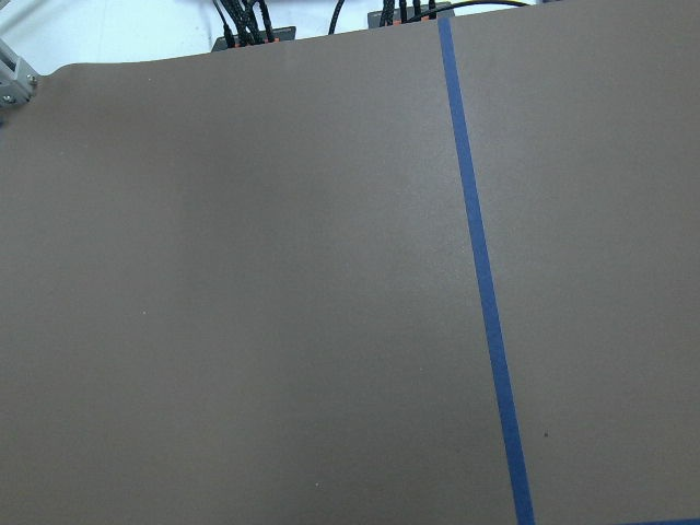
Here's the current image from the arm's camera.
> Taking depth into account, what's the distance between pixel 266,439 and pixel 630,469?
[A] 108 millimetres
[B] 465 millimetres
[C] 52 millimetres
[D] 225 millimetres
[D] 225 millimetres
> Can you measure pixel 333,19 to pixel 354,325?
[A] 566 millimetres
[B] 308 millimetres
[B] 308 millimetres
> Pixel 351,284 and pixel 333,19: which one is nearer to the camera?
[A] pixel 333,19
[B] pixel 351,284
[B] pixel 351,284
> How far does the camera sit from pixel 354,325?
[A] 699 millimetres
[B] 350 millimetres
[B] 350 millimetres
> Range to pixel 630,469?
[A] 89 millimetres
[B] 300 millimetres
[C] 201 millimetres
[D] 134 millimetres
[B] 300 millimetres
